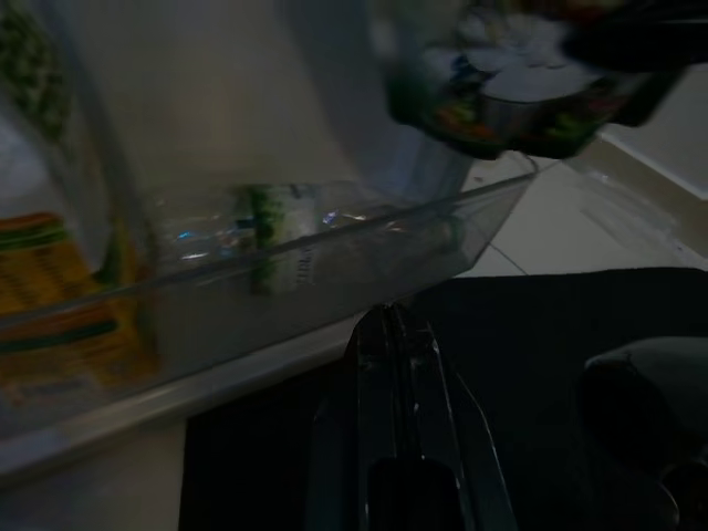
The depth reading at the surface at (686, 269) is 35.6 in.
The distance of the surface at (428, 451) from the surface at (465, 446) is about 0.2 in.
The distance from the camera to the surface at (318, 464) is 2.7 in.
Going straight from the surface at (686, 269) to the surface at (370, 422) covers 42.0 in.
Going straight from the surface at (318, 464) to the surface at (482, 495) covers 1.0 in.
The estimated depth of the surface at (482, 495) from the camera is 2.5 in.
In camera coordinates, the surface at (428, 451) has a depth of 2.6 in.
